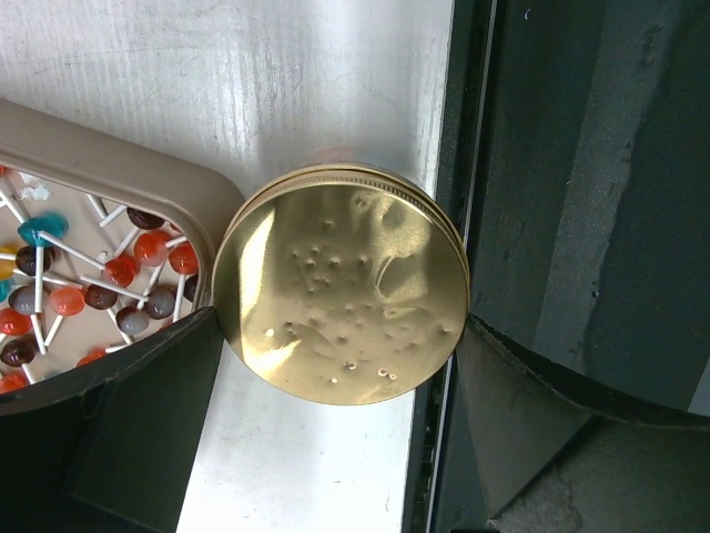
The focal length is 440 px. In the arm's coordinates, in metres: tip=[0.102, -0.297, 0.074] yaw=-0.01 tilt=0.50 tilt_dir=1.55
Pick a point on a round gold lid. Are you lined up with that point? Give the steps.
Round gold lid: at (341, 277)
Where the gripper would land: (338, 321)
Offset right in the picture ≈ 0.002 m
Offset up in the picture ≈ 0.021 m
Picture right, in the arm's axes = (cos(yaw), sin(yaw)) = (cos(-0.01), sin(-0.01)) = (1.000, -0.010)
Picture up, in the arm's axes = (-sin(yaw), cos(yaw)) = (0.010, 1.000)
Move = offset right × picture right + offset up × picture up = 0.002 × (1.000, -0.010) + 0.021 × (0.010, 1.000) = (0.002, 0.021) m
New position = tip + move = (0.102, -0.297) + (0.002, 0.021) = (0.104, -0.276) m
Distance to move = √(0.002² + 0.021²) = 0.021 m
Lined up (within 0.02 m)? 0.021 ≥ 0.02, so no
